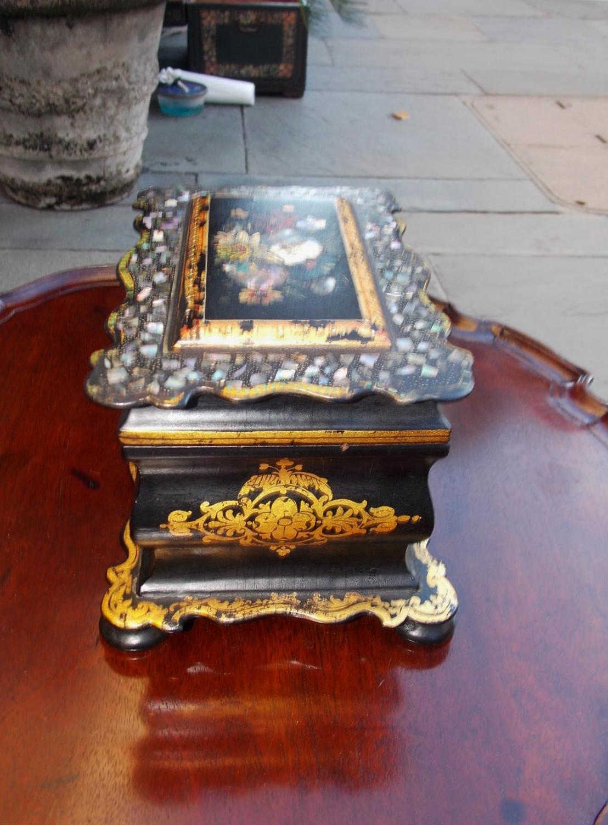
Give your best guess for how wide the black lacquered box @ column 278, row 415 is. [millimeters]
240 millimeters
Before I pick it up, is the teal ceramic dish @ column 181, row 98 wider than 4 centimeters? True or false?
true
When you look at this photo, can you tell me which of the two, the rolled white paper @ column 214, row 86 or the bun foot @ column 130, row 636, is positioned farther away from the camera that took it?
the rolled white paper
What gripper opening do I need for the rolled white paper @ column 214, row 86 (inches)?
2.0 inches
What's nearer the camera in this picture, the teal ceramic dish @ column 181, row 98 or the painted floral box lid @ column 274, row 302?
the painted floral box lid
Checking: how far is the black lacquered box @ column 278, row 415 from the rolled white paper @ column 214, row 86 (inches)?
66.3 inches
